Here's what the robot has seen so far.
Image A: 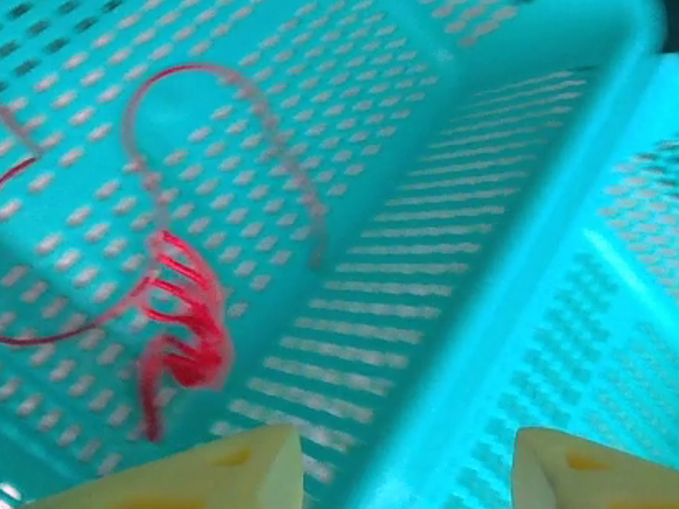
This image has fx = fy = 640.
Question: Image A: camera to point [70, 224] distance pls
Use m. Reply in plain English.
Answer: From the lens, point [70, 224] is about 0.257 meters away.

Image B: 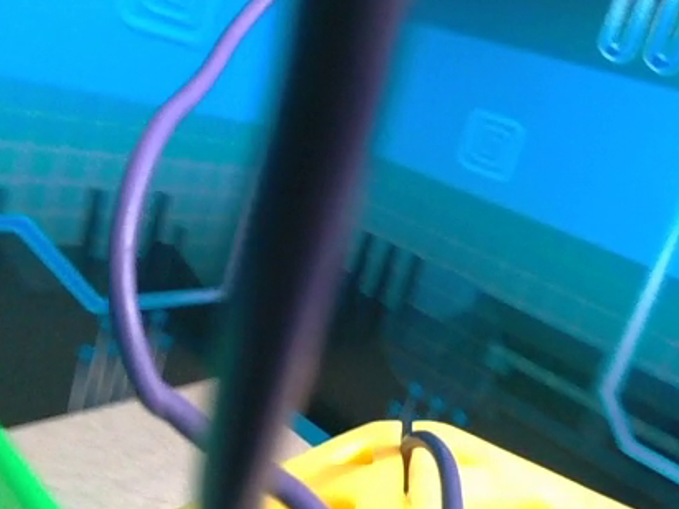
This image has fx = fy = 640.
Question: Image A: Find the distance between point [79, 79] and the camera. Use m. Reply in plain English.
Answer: The camera is separated from point [79, 79] by 0.266 meters.

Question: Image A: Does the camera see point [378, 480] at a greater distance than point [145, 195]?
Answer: Nope

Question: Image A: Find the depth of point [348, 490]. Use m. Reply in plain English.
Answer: The estimated depth of point [348, 490] from the camera is 0.186 meters.

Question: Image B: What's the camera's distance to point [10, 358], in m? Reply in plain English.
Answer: From where the picture was taken, point [10, 358] is about 0.745 meters away.

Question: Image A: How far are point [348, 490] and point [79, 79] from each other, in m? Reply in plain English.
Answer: As the crow flies, point [348, 490] to point [79, 79] is 0.192 meters.

